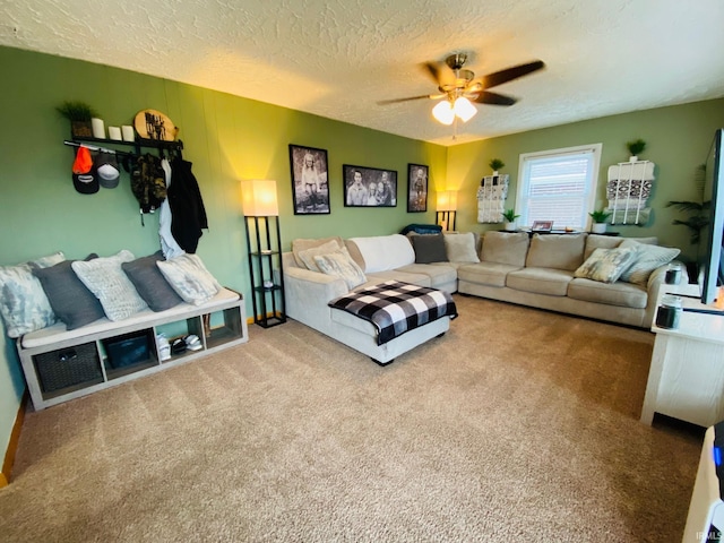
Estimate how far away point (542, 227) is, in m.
4.570
